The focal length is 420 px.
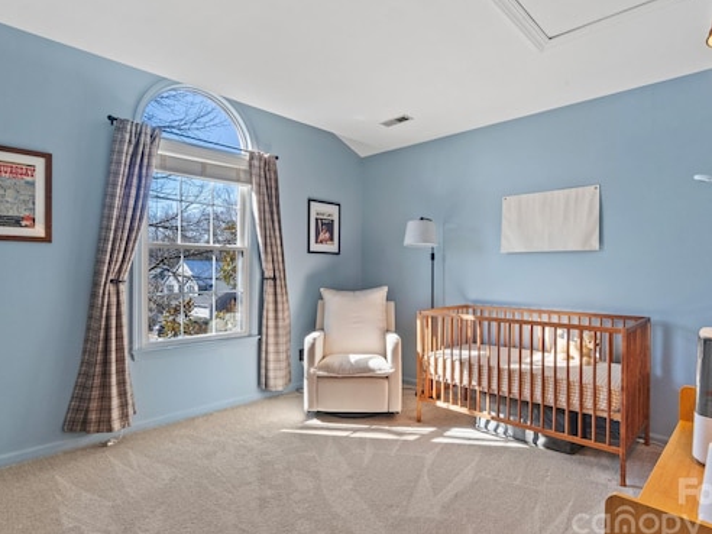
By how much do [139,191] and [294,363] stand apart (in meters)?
1.96

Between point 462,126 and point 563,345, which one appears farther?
point 462,126

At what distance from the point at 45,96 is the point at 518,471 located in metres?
3.52

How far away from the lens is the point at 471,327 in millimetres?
2899

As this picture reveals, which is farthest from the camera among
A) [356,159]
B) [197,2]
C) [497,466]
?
[356,159]

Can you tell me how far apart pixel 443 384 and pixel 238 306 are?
1783 mm

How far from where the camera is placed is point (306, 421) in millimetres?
3129

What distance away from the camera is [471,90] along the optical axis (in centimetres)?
291

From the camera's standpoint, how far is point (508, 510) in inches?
77.9

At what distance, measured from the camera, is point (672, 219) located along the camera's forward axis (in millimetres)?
2646

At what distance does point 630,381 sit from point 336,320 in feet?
7.00

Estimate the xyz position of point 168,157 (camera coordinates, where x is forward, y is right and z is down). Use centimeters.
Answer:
(303, -136, -80)

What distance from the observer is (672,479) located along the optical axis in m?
0.92

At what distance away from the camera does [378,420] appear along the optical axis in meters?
3.15

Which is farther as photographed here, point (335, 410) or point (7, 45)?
point (335, 410)

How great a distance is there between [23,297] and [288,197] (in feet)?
6.70

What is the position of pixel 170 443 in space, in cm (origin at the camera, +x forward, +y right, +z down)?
(275, -119, 113)

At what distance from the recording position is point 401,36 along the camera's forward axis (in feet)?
7.48

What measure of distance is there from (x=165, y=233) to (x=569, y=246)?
3009 millimetres

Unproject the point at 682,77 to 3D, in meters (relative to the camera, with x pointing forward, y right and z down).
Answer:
(2.59, 2.10, -1.22)

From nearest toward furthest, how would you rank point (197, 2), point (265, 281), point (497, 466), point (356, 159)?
point (197, 2) < point (497, 466) < point (265, 281) < point (356, 159)

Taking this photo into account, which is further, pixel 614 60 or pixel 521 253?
pixel 521 253

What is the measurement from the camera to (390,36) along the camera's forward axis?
7.49ft
